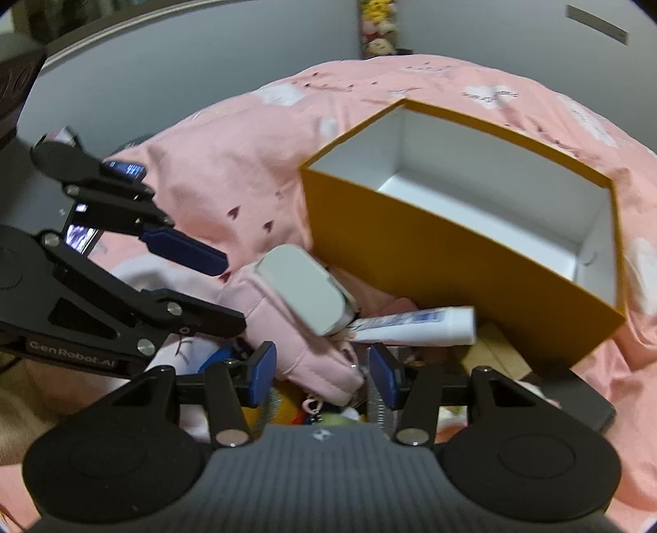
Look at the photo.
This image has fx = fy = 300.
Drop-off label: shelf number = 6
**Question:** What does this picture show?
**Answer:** Black robot grippers are near a cluster of small items and an open yellow box on a pink bed.

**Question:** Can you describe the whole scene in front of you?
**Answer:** An open, empty box with a mustard-yellow outside and a white inside rests on pink printed bedding. In front of it is a pile of small items, including a pink pouch, a white rounded case and a white tube. Black gripper parts with dark blue tips reach in from the left and the bottom.

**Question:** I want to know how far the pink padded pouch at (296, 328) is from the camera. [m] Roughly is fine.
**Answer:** 0.18m.

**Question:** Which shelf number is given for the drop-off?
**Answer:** The drop-off is shelf number 6.

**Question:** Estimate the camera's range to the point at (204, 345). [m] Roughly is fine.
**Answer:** 0.19m.

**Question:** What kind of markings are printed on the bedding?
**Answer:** Small hearts and white patches

